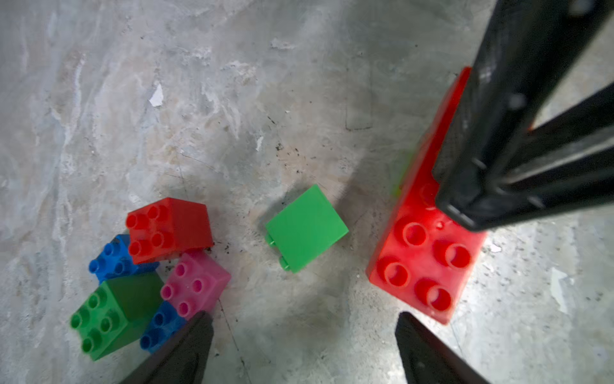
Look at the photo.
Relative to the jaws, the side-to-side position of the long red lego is 5.3 cm right.
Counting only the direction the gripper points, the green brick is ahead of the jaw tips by 3.8 cm.
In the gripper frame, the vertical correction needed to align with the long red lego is 2.1 cm up.
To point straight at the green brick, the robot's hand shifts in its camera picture up.
